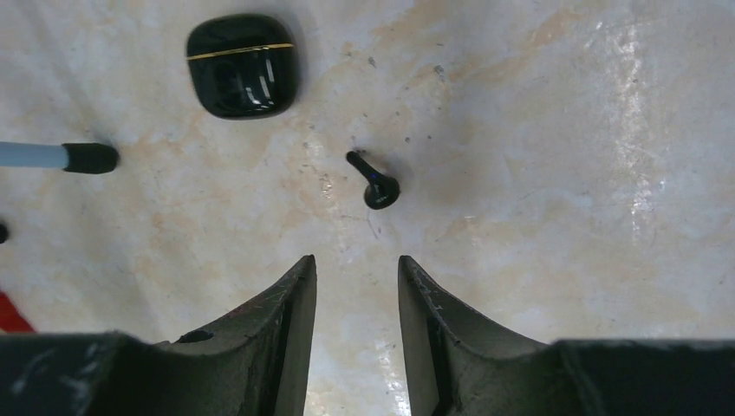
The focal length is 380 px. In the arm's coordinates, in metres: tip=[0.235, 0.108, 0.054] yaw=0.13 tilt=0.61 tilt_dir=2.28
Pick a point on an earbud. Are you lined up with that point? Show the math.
Earbud: pixel (384, 190)
Spot straight below the gripper: (391, 221)
Error right in the picture ≈ 0.000 m
Error up in the picture ≈ 0.020 m
Picture right, in the arm's axes = (cos(yaw), sin(yaw)) = (cos(0.13), sin(0.13)) = (0.992, 0.130)
Picture up, in the arm's axes = (-sin(yaw), cos(yaw)) = (-0.130, 0.992)
Move = error right × picture right + error up × picture up = 0.000 × (0.992, 0.130) + 0.020 × (-0.130, 0.992) = (-0.003, 0.020) m
Goal = tip + move = (0.235, 0.108) + (-0.003, 0.020) = (0.232, 0.128) m
Distance to move = √((-0.003)² + 0.020²) = 0.02022 m
Lined up (within 0.02 m)? 0.02022 ≥ 0.02, so no
